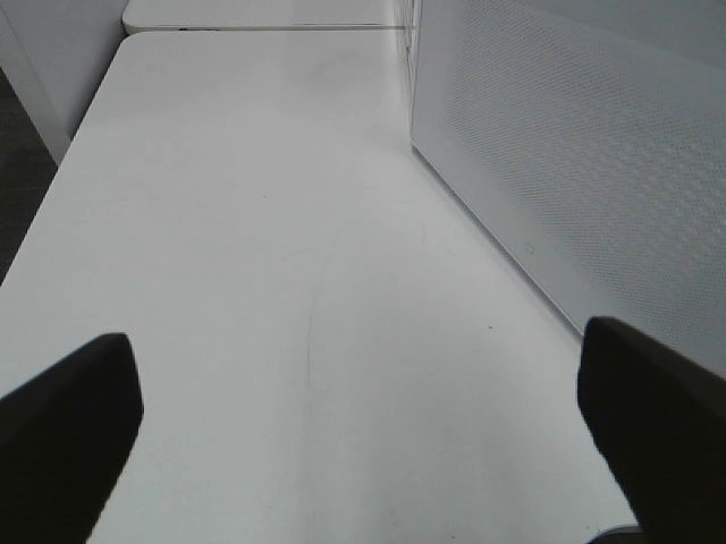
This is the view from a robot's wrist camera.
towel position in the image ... not in the image
range to the perforated door panel @ (591,171) (millimeters) ... 344
depth at point (664,389) (millimeters) ... 94
